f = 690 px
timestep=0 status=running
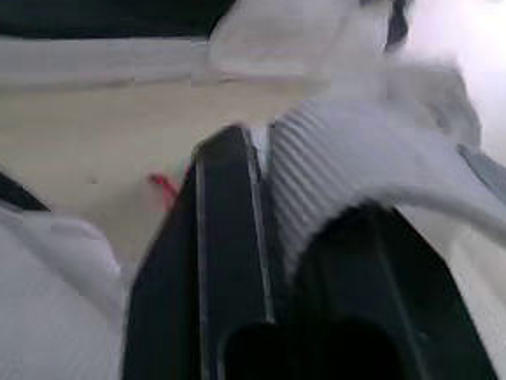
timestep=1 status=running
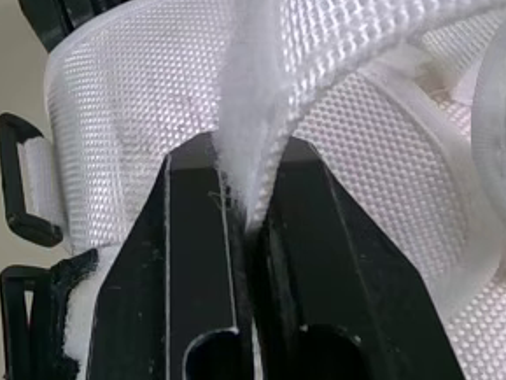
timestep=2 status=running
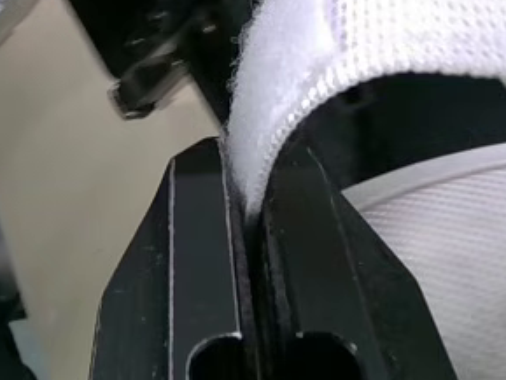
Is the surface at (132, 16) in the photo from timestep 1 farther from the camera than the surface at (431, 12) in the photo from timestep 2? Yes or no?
yes
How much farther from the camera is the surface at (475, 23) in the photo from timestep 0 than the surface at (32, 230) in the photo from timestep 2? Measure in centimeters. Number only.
20.5
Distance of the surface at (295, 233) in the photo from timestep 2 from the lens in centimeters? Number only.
7.2
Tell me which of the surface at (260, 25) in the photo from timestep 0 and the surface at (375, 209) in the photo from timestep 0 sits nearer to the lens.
surface at (375, 209) in the photo from timestep 0
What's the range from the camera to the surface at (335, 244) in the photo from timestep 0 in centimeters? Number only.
7.1
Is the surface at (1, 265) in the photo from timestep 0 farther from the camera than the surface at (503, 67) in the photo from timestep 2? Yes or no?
yes
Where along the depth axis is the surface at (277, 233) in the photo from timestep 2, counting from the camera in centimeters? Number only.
7.2
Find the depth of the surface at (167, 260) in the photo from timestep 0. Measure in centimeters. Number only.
7.2
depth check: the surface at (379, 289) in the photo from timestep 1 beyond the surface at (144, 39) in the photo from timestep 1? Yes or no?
no
